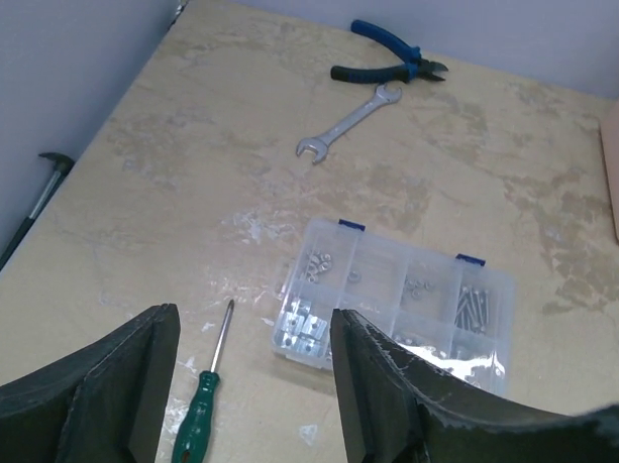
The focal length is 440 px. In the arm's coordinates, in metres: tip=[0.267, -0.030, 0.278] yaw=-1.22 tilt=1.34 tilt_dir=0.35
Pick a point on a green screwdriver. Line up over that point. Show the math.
Green screwdriver: pixel (196, 424)
Spot straight below the gripper: (259, 417)
Gap right in the picture ~ -0.052 m
Gap up in the picture ~ -0.009 m
Picture right, in the arm's axes = (cos(yaw), sin(yaw)) = (cos(-1.22), sin(-1.22)) = (0.344, -0.939)
Picture up, in the arm's axes = (-sin(yaw), cos(yaw)) = (0.939, 0.344)
Move = gap right * picture right + gap up * picture up = -0.052 * (0.344, -0.939) + (-0.009) * (0.939, 0.344) = (-0.026, 0.046) m
Target = tip + move = (0.267, -0.030) + (-0.026, 0.046) = (0.241, 0.016) m
Length of the move = sqrt((-0.026)**2 + 0.046**2) = 0.053 m
Lined up before moving (within 0.02 m)? 0.053 >= 0.02, so no
